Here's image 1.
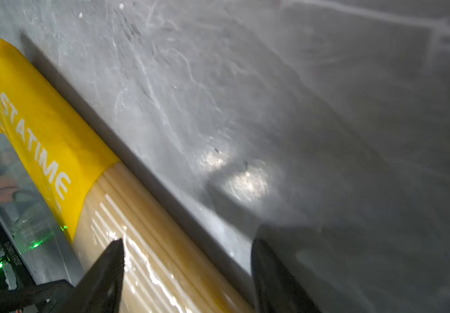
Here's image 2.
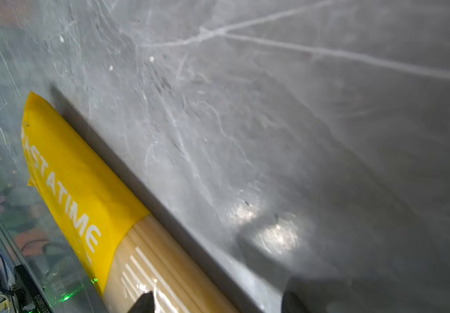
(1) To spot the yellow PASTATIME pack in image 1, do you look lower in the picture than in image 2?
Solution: No
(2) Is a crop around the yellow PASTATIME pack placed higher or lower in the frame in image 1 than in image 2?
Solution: Higher
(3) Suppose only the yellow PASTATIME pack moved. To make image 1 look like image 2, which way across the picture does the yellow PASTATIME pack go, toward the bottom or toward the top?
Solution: Toward the bottom
